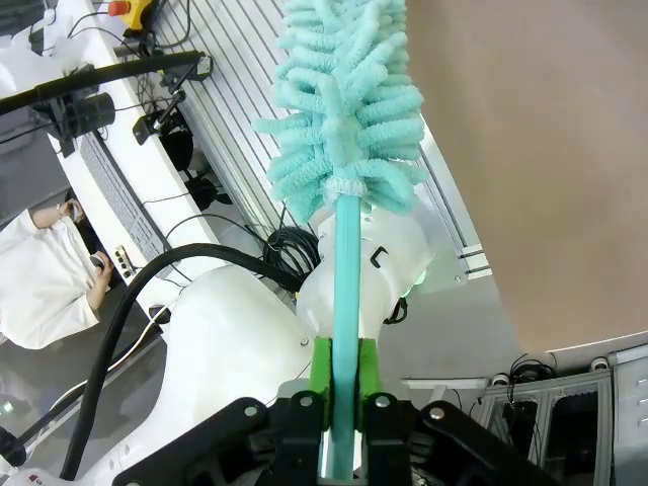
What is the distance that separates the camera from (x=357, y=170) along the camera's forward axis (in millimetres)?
129

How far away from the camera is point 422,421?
0.311 ft

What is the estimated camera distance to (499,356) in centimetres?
150.1

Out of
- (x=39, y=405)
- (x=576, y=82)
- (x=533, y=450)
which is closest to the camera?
(x=576, y=82)

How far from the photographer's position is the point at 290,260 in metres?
0.76

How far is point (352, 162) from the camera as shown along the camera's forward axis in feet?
0.42

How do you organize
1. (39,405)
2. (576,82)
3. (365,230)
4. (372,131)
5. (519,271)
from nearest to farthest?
1. (372,131)
2. (576,82)
3. (519,271)
4. (365,230)
5. (39,405)

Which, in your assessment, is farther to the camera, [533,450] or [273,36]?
[533,450]

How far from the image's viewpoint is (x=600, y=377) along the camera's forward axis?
1066 millimetres

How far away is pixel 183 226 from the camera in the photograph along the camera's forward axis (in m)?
0.75

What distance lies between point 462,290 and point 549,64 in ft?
4.24

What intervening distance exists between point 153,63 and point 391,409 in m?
0.53

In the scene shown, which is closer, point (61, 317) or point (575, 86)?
point (575, 86)

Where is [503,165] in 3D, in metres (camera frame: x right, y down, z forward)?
(0.187, -0.089, 0.339)

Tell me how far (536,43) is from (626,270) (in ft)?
0.85

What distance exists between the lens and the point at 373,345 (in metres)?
0.13

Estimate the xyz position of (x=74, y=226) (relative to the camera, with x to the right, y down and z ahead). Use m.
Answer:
(-0.962, -0.096, 1.183)

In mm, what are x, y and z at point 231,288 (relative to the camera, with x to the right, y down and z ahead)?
(-87, 35, 337)

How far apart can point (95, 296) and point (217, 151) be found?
994 millimetres

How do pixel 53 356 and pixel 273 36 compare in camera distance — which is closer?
pixel 273 36

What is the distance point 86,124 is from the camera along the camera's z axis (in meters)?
0.66

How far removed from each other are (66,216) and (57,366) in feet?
3.83

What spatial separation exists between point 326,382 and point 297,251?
2.061 ft
